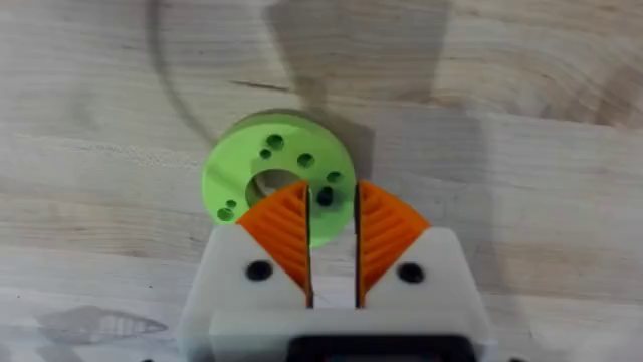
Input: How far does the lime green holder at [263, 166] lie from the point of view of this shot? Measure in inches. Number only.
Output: 7.9
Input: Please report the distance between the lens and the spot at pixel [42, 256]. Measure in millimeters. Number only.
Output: 264
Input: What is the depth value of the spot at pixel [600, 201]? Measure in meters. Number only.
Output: 0.234
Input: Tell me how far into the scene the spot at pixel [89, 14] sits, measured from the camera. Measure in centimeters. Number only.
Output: 18.1
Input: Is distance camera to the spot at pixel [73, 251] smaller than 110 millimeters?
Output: nope
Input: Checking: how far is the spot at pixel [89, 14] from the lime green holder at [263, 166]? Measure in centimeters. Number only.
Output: 11.3
